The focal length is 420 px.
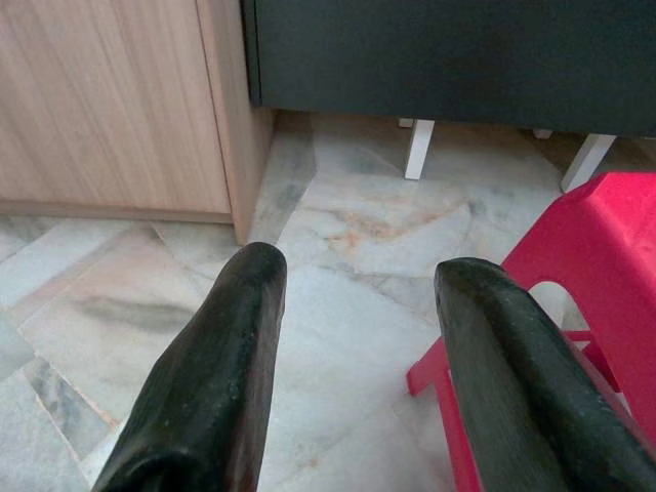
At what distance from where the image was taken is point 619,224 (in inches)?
11.64

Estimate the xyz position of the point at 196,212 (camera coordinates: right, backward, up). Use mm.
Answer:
(-257, -787, 60)

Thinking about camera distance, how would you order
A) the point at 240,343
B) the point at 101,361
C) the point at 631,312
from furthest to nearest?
1. the point at 101,361
2. the point at 631,312
3. the point at 240,343

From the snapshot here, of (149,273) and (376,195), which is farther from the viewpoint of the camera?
(376,195)

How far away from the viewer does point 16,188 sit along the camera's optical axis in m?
0.75

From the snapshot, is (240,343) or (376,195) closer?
(240,343)

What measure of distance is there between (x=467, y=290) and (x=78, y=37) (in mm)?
652

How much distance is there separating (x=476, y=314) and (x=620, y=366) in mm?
266

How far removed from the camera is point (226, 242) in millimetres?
839

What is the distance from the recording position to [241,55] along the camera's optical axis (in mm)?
694

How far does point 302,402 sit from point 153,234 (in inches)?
18.12

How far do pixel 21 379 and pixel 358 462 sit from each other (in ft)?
1.72

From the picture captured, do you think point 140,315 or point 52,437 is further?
point 140,315

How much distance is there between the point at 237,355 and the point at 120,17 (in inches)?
24.07

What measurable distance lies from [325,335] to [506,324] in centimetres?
66.6

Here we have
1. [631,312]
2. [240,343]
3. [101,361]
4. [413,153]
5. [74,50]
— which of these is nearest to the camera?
[240,343]

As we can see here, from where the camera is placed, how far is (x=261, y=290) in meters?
0.08

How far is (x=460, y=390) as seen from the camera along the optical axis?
90 mm

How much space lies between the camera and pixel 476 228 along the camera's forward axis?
3.004ft

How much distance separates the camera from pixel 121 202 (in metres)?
0.76

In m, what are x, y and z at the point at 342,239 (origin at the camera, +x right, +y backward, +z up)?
(0.023, -0.871, 0.011)

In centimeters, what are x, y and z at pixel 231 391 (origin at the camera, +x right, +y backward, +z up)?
(-1.4, -5.7, -2.0)

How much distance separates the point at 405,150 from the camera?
3.602 ft
